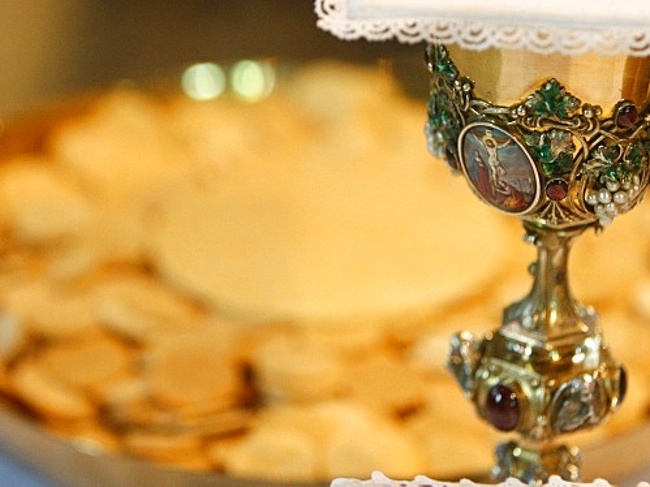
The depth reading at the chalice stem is 68 centimetres.
